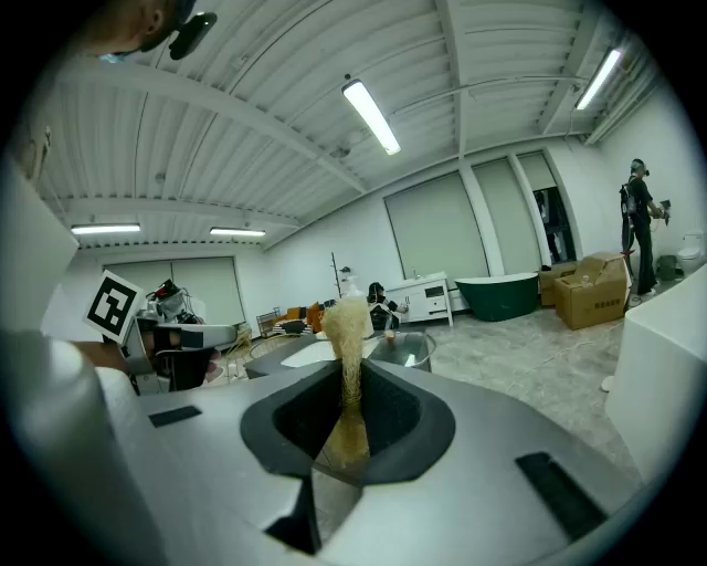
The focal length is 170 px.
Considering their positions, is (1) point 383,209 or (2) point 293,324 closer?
(1) point 383,209

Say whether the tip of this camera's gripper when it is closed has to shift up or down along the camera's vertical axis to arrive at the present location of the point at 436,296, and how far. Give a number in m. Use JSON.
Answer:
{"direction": "down", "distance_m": 0.224}

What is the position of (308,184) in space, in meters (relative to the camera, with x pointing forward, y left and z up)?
(2.796, 0.814, 1.765)

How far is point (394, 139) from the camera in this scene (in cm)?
167.9

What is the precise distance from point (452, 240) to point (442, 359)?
2203 millimetres

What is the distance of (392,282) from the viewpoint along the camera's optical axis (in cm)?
334.3

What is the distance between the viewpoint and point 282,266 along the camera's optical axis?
4.91 metres

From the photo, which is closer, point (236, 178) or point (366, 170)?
point (236, 178)

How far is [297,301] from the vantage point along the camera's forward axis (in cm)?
469.7

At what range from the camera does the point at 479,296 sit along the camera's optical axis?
2.03 metres

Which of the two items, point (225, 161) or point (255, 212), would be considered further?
point (255, 212)

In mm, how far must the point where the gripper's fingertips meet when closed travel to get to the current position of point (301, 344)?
948

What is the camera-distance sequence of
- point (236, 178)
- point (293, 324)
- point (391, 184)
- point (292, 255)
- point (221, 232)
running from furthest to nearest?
point (292, 255), point (293, 324), point (391, 184), point (221, 232), point (236, 178)

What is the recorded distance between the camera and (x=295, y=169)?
230.4 centimetres

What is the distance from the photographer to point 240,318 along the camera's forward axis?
439.1 centimetres

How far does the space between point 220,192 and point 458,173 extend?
14.166 ft

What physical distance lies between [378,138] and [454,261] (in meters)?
2.40

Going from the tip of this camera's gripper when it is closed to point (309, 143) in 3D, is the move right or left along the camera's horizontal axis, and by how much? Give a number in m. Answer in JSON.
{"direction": "left", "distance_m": 0.548}

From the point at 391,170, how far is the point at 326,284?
2942mm

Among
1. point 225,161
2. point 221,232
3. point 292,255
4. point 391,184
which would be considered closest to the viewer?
point 225,161

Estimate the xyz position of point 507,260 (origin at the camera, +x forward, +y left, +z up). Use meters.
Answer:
(2.328, -2.755, 0.336)

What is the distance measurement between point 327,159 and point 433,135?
175.0 cm

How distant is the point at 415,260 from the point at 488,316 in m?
1.65

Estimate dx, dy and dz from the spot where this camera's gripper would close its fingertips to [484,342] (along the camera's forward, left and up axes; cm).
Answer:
(149.1, -155.9, -68.9)

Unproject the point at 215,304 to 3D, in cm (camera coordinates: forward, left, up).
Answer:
(389.2, 383.9, -71.2)

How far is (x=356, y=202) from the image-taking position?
358.5 cm

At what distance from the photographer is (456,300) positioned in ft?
8.89
